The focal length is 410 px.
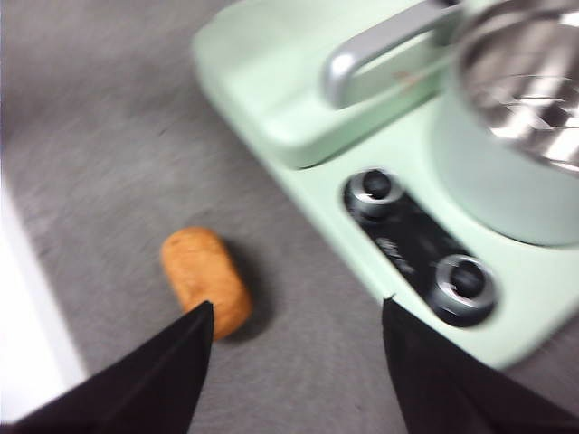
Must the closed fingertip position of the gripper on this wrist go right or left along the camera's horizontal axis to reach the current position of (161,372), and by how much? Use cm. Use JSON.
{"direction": "left", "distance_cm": 2.9}

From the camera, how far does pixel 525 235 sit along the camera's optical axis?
0.279 metres

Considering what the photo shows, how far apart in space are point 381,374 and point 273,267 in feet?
0.387

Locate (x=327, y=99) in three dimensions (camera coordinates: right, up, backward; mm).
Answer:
(23, 88, -306)

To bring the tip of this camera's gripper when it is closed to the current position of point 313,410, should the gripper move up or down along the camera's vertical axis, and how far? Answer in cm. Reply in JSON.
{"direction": "down", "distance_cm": 10.9}

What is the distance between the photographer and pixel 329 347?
0.310 meters

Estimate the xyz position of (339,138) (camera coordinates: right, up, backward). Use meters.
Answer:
(0.033, 0.060, -0.315)

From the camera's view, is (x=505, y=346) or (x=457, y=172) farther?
(x=457, y=172)

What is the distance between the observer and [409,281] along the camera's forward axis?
0.905 ft

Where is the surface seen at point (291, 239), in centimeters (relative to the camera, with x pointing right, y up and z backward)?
(-0.4, -2.1, -35.6)

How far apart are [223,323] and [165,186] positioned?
164 millimetres

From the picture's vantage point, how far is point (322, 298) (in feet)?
1.081

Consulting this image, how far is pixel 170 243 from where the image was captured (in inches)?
12.30

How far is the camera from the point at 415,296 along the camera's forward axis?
10.70 inches

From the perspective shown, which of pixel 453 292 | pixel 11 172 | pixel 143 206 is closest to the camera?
pixel 453 292

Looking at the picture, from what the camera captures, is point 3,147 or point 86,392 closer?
point 86,392

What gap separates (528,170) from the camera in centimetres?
23.3

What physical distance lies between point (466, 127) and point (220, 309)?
20.1cm

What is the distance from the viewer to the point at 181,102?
0.440 meters

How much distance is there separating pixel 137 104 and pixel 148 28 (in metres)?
0.126

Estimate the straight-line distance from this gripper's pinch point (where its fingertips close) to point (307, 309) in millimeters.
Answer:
207

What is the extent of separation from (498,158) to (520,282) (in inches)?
3.52

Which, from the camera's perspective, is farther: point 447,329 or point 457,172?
point 457,172

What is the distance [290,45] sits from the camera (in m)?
0.347

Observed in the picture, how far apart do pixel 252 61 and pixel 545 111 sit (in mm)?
231

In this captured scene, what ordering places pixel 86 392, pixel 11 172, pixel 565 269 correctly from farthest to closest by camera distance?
pixel 11 172 → pixel 565 269 → pixel 86 392

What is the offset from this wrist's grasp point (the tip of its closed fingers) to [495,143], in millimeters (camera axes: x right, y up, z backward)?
(114, 72, -115)
